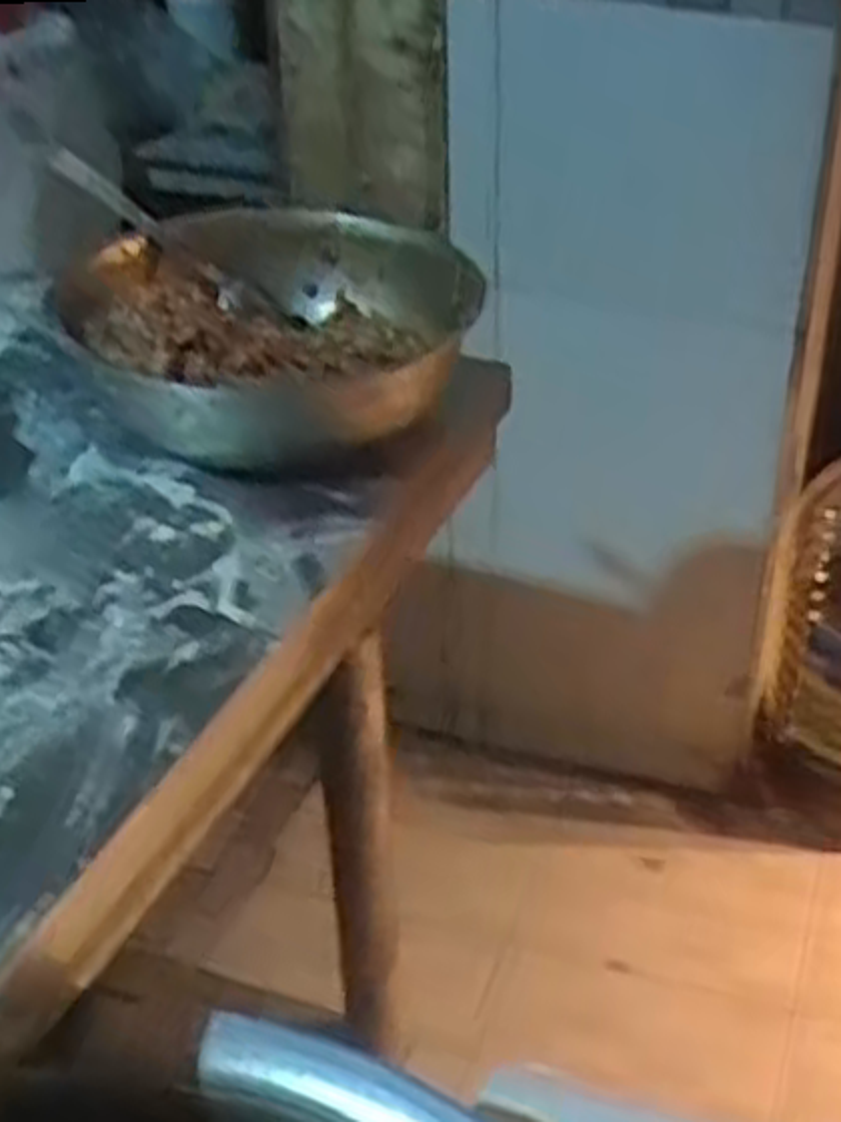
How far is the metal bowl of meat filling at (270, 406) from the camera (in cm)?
81.4
